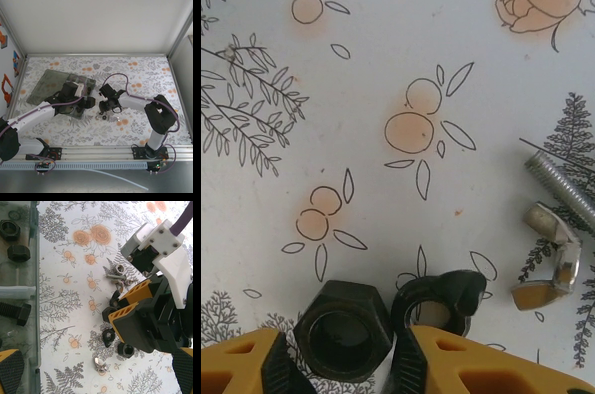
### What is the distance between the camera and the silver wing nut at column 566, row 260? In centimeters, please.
9.2 centimetres

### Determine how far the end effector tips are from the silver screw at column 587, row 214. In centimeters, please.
6.7 centimetres

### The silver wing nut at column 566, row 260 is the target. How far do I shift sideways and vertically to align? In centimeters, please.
Right by 5.2 centimetres, up by 1.9 centimetres

